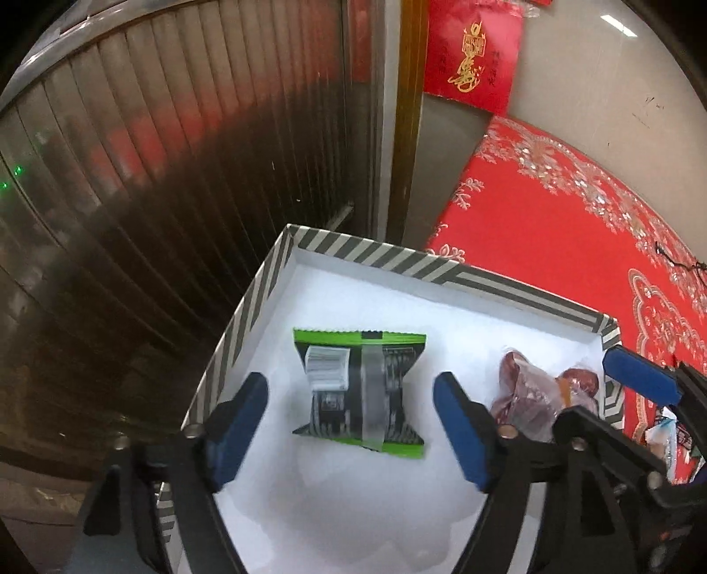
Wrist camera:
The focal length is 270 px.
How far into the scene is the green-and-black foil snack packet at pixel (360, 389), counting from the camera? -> roughly 10.8 centimeters
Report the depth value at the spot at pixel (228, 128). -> roughly 19.6 centimeters
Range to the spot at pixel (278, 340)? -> roughly 14.8 centimeters
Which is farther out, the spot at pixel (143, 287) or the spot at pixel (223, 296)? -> the spot at pixel (223, 296)
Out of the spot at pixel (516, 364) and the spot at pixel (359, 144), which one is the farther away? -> the spot at pixel (359, 144)
